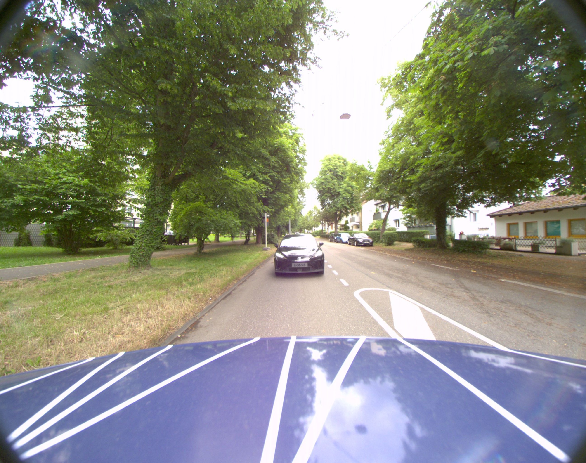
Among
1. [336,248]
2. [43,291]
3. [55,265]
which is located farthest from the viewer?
[336,248]

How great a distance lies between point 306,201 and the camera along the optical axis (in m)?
53.5

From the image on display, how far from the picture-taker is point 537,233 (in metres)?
14.3

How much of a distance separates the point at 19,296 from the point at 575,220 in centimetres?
2488

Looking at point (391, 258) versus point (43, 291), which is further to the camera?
point (391, 258)

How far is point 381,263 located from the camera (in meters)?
10.5

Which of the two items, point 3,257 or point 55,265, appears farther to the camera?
point 3,257

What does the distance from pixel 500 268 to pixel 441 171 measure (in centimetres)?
484

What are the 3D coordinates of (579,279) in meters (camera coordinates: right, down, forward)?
(9.10, 1.46, 6.57)

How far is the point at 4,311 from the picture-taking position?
3.72 m

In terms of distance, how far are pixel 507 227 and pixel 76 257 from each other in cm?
3028

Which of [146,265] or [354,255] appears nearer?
[146,265]

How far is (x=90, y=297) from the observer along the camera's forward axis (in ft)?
14.8

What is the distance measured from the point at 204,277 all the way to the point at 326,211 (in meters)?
42.1

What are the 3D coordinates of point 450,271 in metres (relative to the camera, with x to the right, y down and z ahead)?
(6.17, 1.47, 8.13)

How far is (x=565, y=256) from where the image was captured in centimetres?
1087

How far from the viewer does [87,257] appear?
12253 mm

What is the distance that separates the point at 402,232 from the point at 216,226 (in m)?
23.0

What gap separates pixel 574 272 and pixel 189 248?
2266 cm

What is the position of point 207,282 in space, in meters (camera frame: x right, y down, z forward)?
(-2.60, 1.46, 6.20)

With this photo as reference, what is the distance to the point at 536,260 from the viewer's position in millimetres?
10061

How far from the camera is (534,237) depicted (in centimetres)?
1469

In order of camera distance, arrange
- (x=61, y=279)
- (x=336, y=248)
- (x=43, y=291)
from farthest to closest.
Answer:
(x=336, y=248), (x=61, y=279), (x=43, y=291)
